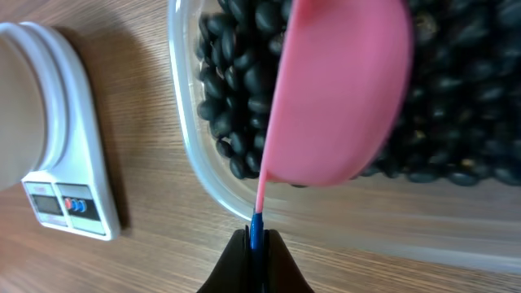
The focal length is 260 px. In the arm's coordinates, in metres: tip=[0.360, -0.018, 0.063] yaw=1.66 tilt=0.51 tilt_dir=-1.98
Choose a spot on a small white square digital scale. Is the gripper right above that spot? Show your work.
Small white square digital scale: at (67, 188)
Where the gripper would land: (313, 181)
Offset right in the image ~ -0.248 m
Offset up in the image ~ -0.042 m
Image right, in the arm's axes = (cos(yaw), sin(yaw)) = (cos(1.66), sin(1.66)) = (-0.089, 0.996)
Image up, in the arm's axes = (-sin(yaw), cos(yaw)) = (-0.996, -0.089)
Move = offset right * image right + offset up * image up = -0.248 * (-0.089, 0.996) + (-0.042) * (-0.996, -0.089) = (0.064, -0.243) m
Target = tip + move = (0.360, -0.018) + (0.064, -0.243) = (0.424, -0.261) m
Distance to move = sqrt(0.064**2 + (-0.243)**2) = 0.251 m
Lined up (within 0.02 m)? 0.251 >= 0.02, so no
